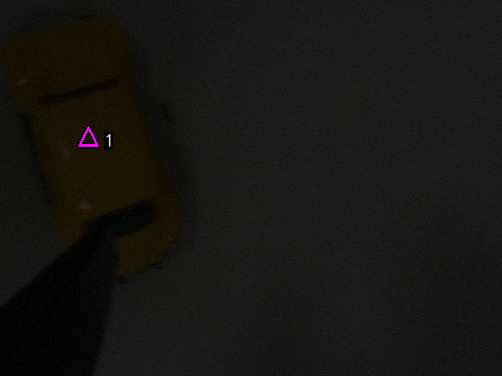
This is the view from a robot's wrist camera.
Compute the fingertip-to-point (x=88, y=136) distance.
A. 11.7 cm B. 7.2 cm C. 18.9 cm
A
